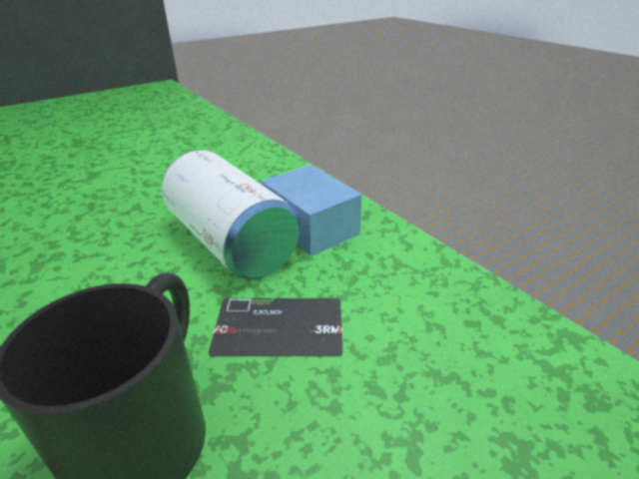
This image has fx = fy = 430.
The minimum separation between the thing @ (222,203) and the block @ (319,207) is 0.9 cm.
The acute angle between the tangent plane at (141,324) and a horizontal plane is 90°.
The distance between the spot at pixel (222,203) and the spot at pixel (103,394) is 17.5 cm.
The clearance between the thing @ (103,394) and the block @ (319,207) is 11.7 cm.
